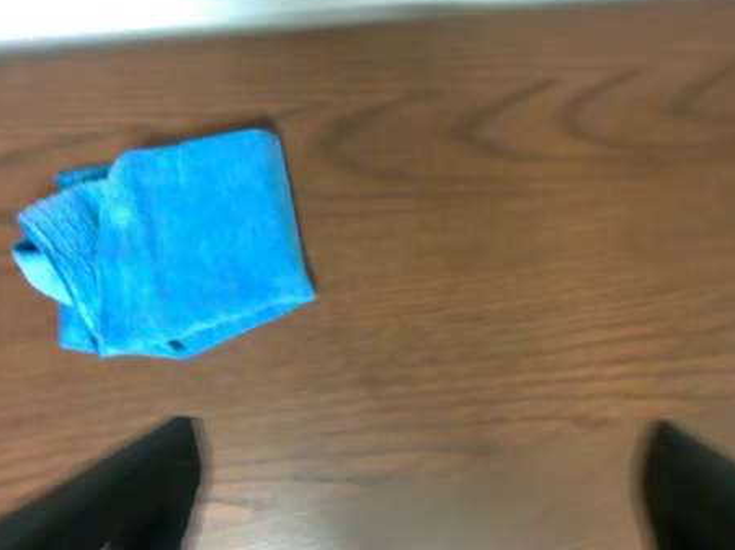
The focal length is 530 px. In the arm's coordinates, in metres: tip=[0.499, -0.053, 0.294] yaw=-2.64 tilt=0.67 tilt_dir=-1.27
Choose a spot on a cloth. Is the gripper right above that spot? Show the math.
Cloth: at (159, 247)
Spot straight below the gripper: (349, 381)
Gap right in the picture ~ -0.129 m
Gap up in the picture ~ 0.087 m
Picture right, in the arm's axes = (cos(yaw), sin(yaw)) = (cos(-2.64), sin(-2.64)) = (-0.877, -0.481)
Picture up, in the arm's axes = (-sin(yaw), cos(yaw)) = (0.481, -0.877)
Move = gap right * picture right + gap up * picture up = -0.129 * (-0.877, -0.481) + 0.087 * (0.481, -0.877) = (0.155, -0.014) m
Target = tip + move = (0.499, -0.053) + (0.155, -0.014) = (0.654, -0.067) m
Length of the move = sqrt(0.155**2 + (-0.014)**2) = 0.156 m
Lined up (within 0.02 m)? 0.156 >= 0.02, so no
